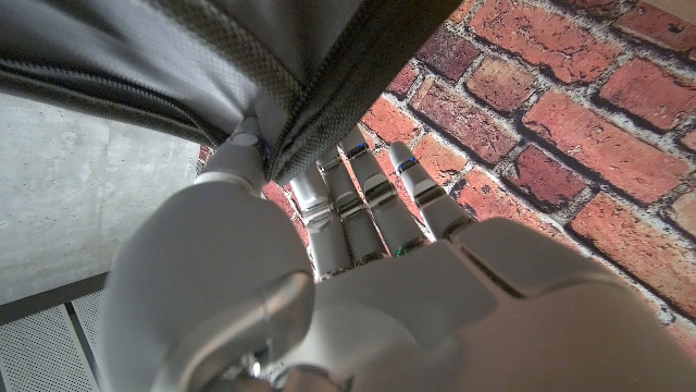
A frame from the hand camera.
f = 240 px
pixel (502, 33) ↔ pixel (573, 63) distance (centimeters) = 10.2
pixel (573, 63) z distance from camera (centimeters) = 33.0
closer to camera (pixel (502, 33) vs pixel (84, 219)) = pixel (502, 33)
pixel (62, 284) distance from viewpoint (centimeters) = 105.3
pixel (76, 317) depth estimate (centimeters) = 103.9
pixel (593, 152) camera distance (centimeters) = 32.8
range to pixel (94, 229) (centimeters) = 99.4
